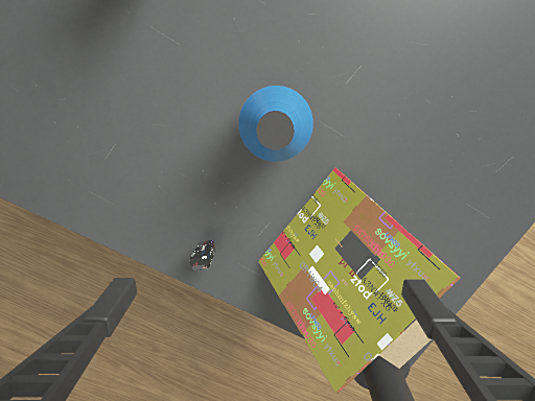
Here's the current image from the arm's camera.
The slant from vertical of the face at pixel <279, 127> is 90 deg.
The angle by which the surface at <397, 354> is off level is 0 deg.
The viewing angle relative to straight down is 18 deg.
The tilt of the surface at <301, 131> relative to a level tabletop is 56 deg.
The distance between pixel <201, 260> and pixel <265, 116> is 235 mm.
